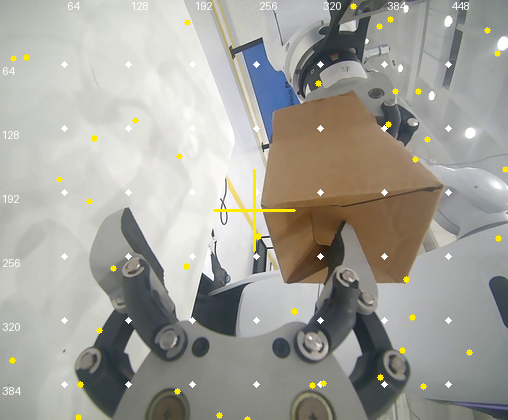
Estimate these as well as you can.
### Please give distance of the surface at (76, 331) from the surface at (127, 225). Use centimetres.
Roughly 14.6 cm

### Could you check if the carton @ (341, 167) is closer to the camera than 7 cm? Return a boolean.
False

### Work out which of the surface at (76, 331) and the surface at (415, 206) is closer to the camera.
The surface at (415, 206)

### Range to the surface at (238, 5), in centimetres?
Roughly 204.3 cm

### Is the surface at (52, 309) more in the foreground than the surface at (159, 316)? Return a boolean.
False

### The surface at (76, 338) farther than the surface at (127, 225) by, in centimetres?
Roughly 6.0 cm

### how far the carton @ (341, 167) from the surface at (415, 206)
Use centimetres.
Roughly 3.9 cm

